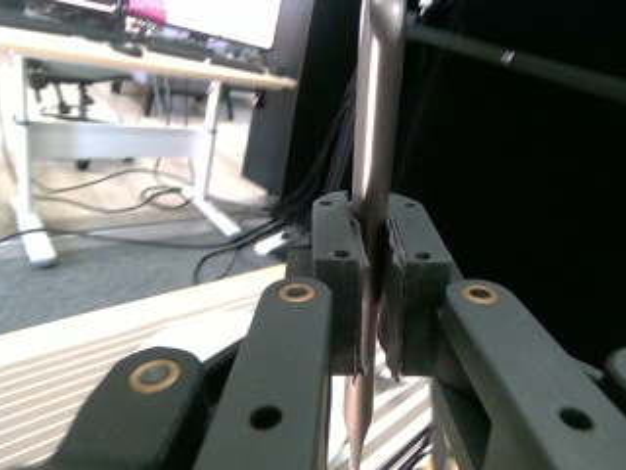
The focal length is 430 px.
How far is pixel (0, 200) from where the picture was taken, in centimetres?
181.8 cm
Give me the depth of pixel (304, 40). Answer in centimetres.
179.4 cm
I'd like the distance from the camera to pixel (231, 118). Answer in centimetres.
382.3 cm
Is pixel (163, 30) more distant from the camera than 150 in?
no
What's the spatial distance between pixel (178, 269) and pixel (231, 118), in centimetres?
243.8 cm
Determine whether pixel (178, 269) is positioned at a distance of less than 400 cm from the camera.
yes
